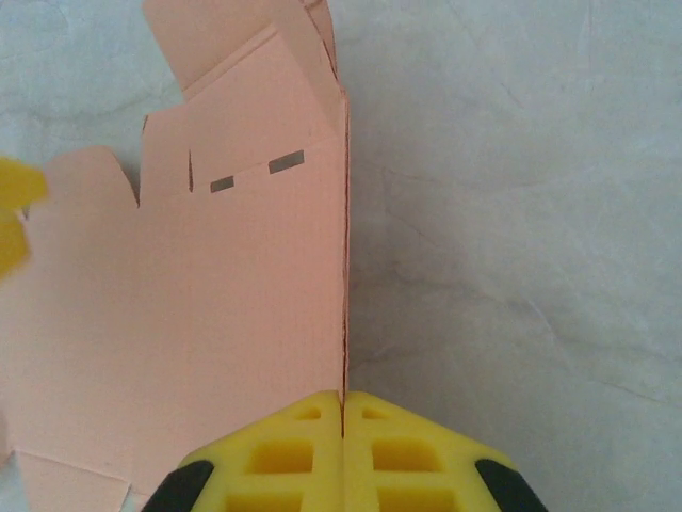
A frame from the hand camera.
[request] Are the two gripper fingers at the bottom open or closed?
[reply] They are closed, with their tips meeting in the middle.
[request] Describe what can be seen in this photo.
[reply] A flattened piece of brown cardboard with flaps and slots lies on a pale, marbled surface. A gripper reaches in from the bottom edge at the cardboard's right-hand side, and another blurry object pokes in from the left. The right side of the surface is empty.
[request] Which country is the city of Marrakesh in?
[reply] Morocco
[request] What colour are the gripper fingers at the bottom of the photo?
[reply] Yellow, with black parts
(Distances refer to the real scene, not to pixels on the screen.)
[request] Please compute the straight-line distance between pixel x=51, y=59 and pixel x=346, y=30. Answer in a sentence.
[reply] Measured point to point, pixel x=51, y=59 and pixel x=346, y=30 are 23.0 centimetres apart.
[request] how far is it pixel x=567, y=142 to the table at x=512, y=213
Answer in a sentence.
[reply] The real-world distance between pixel x=567, y=142 and the table at x=512, y=213 is approximately 3.1 centimetres.
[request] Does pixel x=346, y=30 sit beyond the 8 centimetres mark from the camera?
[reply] Yes.
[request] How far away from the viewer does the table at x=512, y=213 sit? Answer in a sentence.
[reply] From where the picture was taken, the table at x=512, y=213 is about 15.4 centimetres away.
